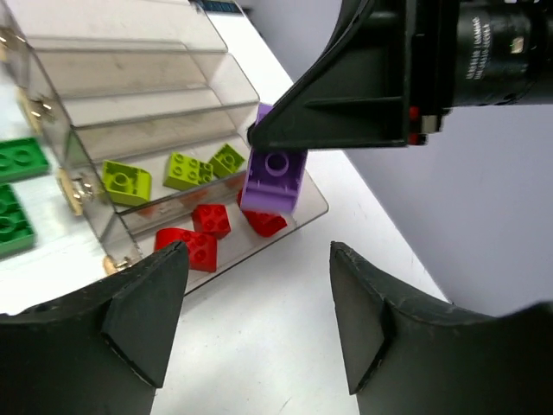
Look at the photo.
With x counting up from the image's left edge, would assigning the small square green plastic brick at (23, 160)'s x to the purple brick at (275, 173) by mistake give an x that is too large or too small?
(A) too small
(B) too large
(A) too small
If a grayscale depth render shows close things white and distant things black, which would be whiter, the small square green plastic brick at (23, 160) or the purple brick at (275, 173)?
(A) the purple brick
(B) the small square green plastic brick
(A) the purple brick
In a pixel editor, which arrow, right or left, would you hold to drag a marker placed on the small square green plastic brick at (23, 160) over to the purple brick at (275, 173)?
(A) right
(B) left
(A) right
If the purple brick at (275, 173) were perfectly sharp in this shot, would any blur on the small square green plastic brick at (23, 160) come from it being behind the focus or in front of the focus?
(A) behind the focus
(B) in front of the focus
(A) behind the focus
